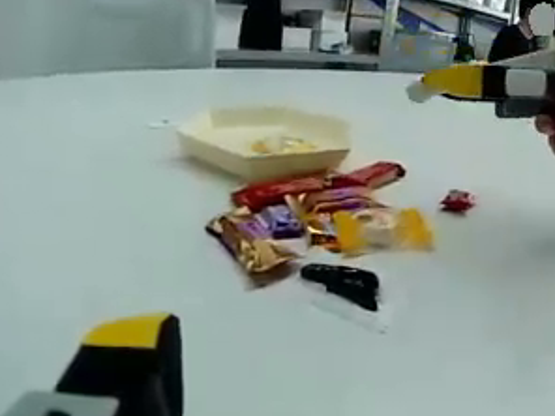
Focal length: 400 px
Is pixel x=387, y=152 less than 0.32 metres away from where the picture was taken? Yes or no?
no
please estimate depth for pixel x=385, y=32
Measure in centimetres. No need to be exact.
The depth is 223 centimetres.
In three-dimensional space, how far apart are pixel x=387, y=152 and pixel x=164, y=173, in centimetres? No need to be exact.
It comes to 28 centimetres.
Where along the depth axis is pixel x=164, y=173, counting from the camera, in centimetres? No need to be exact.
It's 41 centimetres away.
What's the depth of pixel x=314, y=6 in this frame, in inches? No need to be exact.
It's about 105 inches away.
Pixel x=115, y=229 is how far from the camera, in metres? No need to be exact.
It's about 0.30 metres away.
